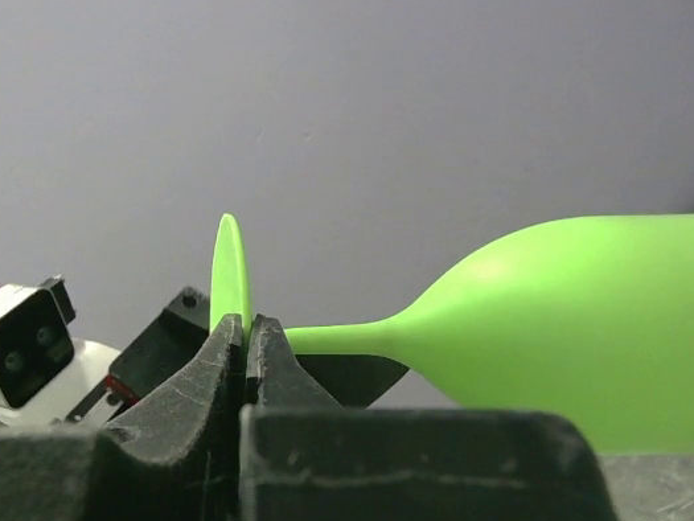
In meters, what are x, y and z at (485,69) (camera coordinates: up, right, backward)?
(0.211, 0.151, -0.656)

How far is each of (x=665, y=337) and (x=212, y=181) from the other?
0.502m

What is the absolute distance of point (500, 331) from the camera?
0.569ft

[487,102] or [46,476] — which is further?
[487,102]

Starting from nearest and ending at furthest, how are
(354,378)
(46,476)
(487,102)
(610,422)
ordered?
(46,476) → (610,422) → (354,378) → (487,102)

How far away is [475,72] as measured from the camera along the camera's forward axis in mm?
653

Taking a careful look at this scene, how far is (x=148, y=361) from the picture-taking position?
0.256 metres

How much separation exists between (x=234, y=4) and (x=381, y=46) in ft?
0.526

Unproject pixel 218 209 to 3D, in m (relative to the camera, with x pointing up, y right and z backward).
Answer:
(0.055, -0.139, -0.609)

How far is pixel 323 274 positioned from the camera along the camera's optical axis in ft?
2.152

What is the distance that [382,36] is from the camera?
2.022 ft

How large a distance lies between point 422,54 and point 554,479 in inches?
25.48

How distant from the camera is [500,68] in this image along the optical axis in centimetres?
66.0

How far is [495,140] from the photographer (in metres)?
0.677

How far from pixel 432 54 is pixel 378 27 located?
0.068 m

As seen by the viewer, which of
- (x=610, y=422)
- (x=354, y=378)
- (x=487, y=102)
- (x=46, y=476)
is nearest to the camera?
(x=46, y=476)

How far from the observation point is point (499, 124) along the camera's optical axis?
2.211ft

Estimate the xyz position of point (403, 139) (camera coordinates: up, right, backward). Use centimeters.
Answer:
(13.4, 6.1, -64.7)

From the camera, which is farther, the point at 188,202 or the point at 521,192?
the point at 521,192

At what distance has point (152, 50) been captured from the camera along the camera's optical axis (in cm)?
55.7

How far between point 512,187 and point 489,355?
55.4 centimetres

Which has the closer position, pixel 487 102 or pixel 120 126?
pixel 120 126

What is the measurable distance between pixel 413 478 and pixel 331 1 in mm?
628
